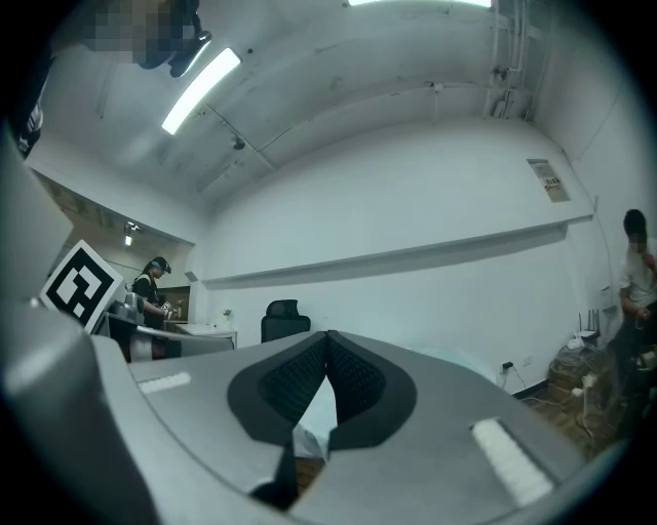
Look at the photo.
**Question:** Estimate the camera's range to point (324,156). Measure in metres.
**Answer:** The depth is 1.852 metres.

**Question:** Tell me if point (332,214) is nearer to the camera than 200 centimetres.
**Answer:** yes

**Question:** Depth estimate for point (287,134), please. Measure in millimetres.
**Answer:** Estimated at 1729 millimetres.

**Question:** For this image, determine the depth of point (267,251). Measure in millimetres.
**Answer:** That's 1791 millimetres.

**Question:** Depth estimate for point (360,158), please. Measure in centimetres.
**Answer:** 160.3 centimetres from the camera.

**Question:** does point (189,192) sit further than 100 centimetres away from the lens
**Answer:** yes

